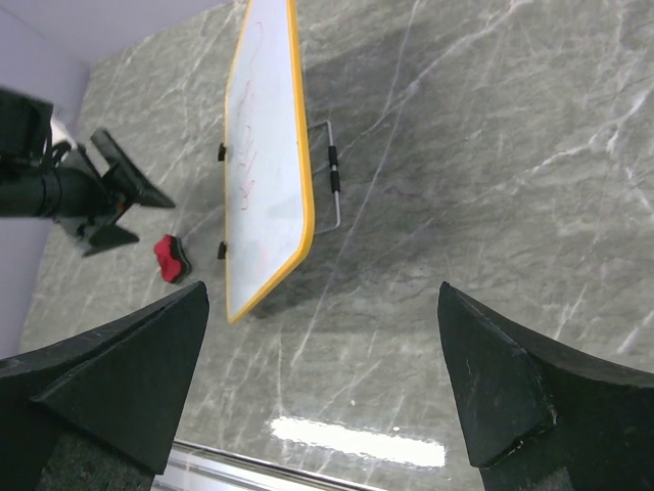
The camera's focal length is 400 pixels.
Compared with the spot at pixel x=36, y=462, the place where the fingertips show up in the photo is higher.
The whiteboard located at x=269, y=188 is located 0.20 m from the end effector's fingertips.
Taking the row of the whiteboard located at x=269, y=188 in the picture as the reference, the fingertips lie below it.
